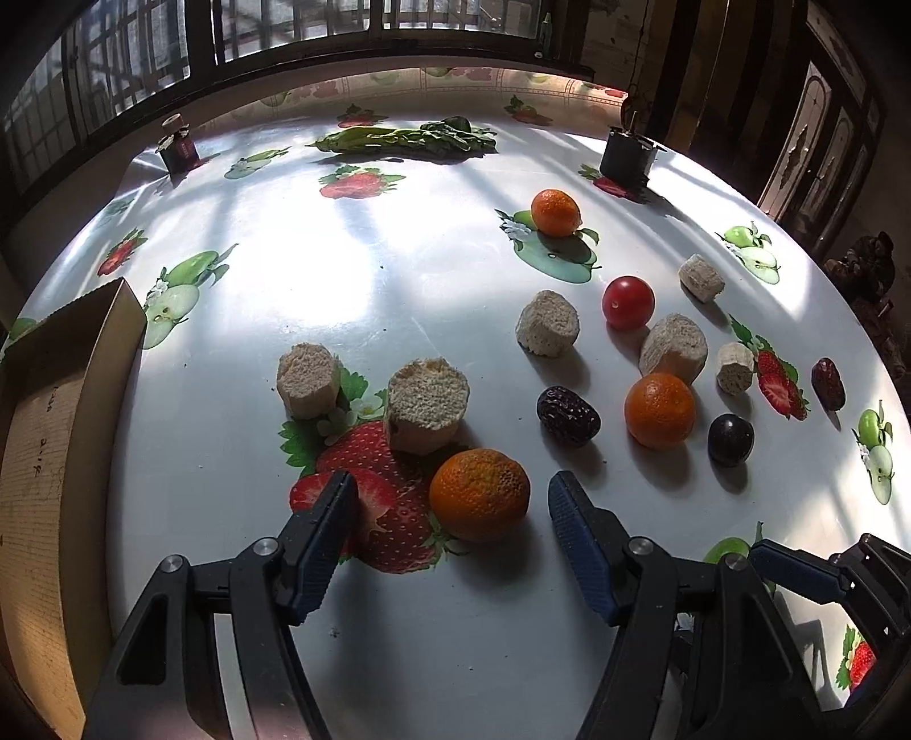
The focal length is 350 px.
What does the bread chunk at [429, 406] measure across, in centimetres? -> Probably around 3 centimetres.
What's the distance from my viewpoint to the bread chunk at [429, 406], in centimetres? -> Estimated at 12 centimetres.
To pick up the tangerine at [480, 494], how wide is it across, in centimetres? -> Maybe 3 centimetres.
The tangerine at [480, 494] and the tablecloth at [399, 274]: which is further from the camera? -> The tablecloth is the more distant one.
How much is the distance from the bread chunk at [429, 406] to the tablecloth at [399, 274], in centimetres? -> Best guess: 10 centimetres.
